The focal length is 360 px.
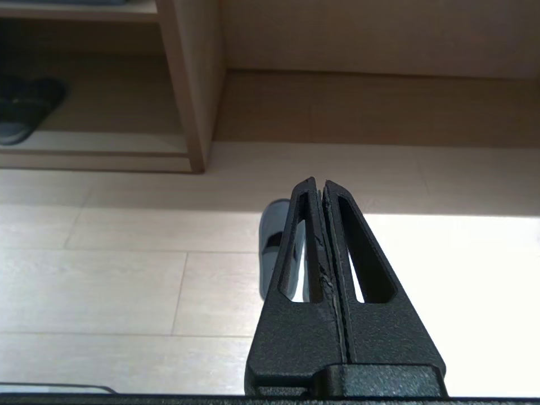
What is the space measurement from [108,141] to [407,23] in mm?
989

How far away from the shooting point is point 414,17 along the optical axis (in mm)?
1143

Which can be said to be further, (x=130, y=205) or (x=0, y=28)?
(x=0, y=28)

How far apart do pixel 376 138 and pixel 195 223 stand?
0.591 meters

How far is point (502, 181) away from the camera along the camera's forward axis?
0.968 metres

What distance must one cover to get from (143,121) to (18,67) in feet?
1.706

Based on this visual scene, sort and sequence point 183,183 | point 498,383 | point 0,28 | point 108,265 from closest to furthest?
point 498,383
point 108,265
point 183,183
point 0,28

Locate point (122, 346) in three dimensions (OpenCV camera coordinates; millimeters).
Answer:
(-283, 278, 717)

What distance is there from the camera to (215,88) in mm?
1092

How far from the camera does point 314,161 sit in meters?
1.029

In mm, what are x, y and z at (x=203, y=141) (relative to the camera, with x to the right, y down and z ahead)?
(-172, -159, 961)

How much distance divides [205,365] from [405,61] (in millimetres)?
1157

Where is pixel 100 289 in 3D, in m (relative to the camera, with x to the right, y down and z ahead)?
(-0.361, 0.185, 0.796)

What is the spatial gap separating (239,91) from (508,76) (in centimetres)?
97.7

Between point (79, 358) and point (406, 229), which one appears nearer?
point (79, 358)

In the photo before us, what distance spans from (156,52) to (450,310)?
117.7 centimetres

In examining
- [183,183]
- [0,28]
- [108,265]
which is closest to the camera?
[108,265]

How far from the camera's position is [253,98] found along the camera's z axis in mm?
1214

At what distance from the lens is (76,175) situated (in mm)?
1009

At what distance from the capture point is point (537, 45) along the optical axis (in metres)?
1.175

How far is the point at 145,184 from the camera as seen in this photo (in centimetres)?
98.6

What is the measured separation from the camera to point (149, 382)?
0.675 m

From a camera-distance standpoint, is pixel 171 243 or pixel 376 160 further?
pixel 376 160
